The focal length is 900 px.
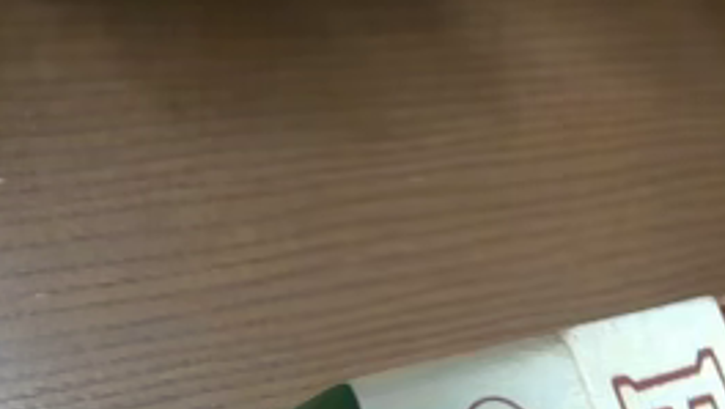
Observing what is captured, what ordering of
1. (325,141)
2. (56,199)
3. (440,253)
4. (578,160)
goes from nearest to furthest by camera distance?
(56,199) → (325,141) → (440,253) → (578,160)

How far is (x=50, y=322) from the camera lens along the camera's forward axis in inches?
7.56

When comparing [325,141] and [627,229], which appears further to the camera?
[627,229]

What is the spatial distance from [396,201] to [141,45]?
0.08 m

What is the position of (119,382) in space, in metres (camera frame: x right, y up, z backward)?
(-0.056, -0.041, -0.202)

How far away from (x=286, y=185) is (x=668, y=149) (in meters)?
0.14

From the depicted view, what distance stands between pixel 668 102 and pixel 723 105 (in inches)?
1.05

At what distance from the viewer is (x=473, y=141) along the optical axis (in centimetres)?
24.7

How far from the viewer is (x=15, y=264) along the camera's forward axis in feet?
0.61

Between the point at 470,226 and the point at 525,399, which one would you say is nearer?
the point at 525,399

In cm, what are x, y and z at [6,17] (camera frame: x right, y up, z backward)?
(-7.3, 3.8, -18.0)

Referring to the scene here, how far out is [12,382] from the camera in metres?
0.19

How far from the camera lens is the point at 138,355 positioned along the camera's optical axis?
0.20 metres

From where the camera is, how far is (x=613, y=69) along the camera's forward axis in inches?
10.71

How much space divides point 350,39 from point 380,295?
0.219 ft

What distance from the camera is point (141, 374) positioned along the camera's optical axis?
0.671 feet

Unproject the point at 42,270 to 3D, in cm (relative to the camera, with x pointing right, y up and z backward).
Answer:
(-7.0, -1.4, -19.0)

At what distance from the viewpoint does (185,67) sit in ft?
0.66

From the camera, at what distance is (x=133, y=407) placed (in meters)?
0.20

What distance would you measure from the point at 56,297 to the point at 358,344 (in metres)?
0.08

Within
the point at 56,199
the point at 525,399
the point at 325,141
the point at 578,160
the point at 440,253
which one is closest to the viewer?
the point at 525,399

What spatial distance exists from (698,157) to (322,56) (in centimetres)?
14.3

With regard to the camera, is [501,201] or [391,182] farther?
[501,201]
